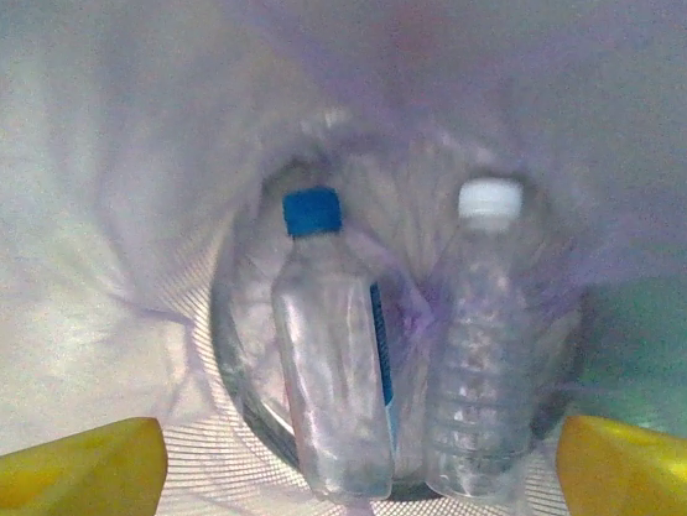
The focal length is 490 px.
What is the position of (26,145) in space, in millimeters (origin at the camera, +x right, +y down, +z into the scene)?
(-203, -72, 312)

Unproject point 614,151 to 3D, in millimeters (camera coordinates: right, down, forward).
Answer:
(152, -60, 268)

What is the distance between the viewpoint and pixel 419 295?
28.7 centimetres

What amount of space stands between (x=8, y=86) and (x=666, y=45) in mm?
393

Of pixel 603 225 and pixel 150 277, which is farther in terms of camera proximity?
pixel 150 277

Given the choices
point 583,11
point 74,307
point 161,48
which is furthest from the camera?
point 74,307

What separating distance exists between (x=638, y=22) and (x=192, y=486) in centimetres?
38.6

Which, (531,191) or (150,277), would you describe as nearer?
(531,191)

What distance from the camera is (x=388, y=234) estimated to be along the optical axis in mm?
287

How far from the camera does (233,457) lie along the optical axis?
31.3cm

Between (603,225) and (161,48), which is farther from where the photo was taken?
(161,48)

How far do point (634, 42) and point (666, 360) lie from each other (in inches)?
7.11

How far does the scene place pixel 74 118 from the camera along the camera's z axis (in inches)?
12.04

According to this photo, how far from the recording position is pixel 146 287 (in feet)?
1.017

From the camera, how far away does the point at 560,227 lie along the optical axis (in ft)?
0.902

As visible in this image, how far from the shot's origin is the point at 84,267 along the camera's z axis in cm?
31.4

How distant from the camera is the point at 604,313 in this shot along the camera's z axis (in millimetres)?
276

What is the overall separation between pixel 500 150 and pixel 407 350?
0.129 meters

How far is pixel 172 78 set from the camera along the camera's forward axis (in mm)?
296

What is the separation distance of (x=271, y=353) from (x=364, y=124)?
15.0 centimetres

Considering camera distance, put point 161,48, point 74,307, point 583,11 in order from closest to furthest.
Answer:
point 583,11, point 161,48, point 74,307

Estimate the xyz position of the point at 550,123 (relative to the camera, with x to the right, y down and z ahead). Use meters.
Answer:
(0.117, -0.076, 0.271)

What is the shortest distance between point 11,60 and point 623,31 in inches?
14.40
